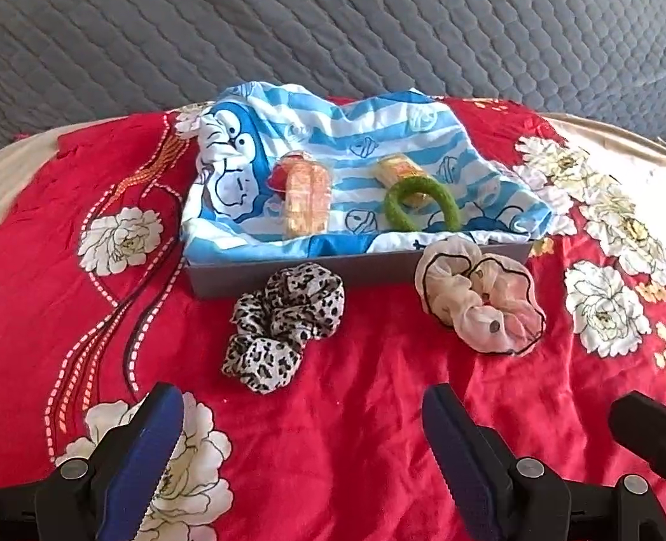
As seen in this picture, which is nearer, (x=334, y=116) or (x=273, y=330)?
(x=273, y=330)

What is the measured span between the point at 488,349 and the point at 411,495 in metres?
0.113

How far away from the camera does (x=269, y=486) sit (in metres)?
0.207

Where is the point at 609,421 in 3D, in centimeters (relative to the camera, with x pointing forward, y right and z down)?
(10.0, 9.3, 4.8)

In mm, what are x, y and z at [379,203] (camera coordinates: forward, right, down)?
(399, 48, -69)

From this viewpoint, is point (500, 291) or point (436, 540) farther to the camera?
point (500, 291)

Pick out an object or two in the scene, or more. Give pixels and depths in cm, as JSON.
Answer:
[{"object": "red bedspread", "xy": [345, 459], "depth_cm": 22.5}, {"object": "grey tray", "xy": [249, 281], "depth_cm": 30.0}, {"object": "leopard scrunchie", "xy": [284, 323], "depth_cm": 26.3}]

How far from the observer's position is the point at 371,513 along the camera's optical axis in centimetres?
19.5

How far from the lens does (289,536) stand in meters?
0.184

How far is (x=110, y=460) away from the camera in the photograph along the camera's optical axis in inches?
2.73

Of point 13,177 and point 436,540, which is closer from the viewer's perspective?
point 436,540

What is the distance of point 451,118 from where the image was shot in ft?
1.444

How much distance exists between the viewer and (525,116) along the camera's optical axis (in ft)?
1.875

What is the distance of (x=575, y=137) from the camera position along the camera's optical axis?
62.5 centimetres

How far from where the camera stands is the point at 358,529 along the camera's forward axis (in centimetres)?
18.9

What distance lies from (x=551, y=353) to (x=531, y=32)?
72.4 centimetres

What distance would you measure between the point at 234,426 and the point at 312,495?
0.225ft

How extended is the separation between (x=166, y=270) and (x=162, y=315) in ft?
0.158
